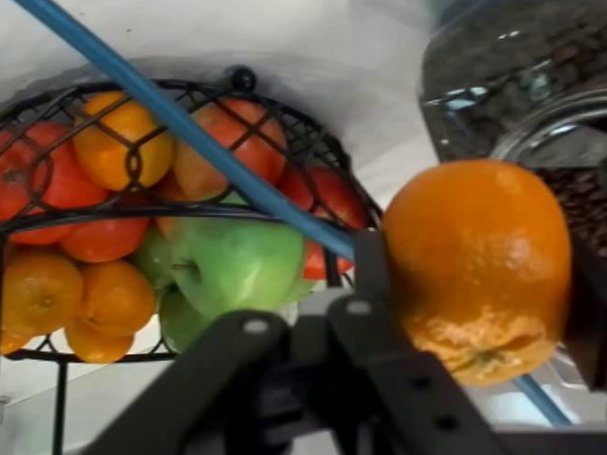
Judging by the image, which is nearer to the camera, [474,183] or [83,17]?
[474,183]

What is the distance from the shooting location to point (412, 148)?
48.2 centimetres

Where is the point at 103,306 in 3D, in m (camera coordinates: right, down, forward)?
(-0.126, 0.049, 0.438)

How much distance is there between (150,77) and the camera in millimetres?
381

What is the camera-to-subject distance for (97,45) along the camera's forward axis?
0.233 metres

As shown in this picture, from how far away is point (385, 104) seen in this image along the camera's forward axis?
1.399 feet

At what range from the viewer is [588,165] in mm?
272

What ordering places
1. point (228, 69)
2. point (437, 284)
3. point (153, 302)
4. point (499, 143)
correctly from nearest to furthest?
point (437, 284) → point (499, 143) → point (228, 69) → point (153, 302)

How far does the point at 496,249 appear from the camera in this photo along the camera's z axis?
14.4 cm

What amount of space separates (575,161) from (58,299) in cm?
30.1

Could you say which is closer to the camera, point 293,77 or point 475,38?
point 475,38

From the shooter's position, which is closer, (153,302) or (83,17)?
(83,17)

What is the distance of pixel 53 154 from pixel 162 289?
0.500 feet

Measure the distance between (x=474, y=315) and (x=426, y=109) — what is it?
17.8cm

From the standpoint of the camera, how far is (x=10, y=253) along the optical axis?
0.403 m

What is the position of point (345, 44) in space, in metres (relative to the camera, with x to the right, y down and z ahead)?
(0.023, -0.100, 0.367)

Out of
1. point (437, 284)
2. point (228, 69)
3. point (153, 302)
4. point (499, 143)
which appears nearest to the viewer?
point (437, 284)

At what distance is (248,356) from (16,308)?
329mm

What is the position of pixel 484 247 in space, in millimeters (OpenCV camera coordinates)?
(39, 4, 144)

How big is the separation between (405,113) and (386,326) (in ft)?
1.109

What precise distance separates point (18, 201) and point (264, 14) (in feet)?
0.492

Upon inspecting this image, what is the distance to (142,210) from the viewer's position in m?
0.303

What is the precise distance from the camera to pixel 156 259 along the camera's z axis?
0.454 m
